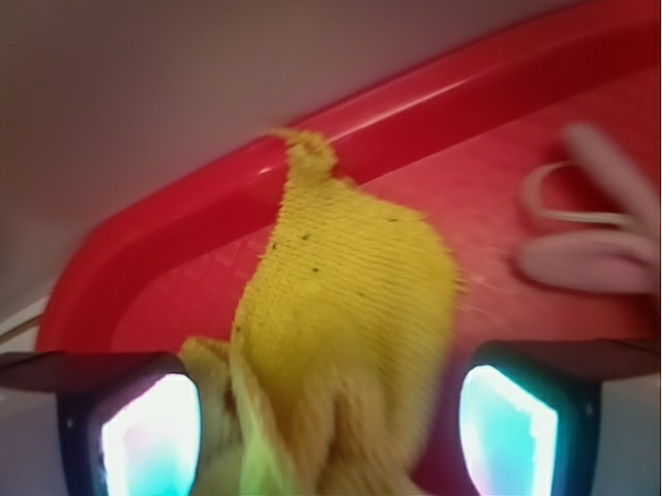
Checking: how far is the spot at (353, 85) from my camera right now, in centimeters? 8.8 cm
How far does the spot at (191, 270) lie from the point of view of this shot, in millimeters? 107 mm
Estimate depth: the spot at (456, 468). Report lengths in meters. 0.080 m
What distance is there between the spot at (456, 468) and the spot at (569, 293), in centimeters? 5.1 cm
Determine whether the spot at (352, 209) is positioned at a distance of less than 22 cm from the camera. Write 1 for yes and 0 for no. 1
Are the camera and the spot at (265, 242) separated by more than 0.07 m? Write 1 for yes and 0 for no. 1
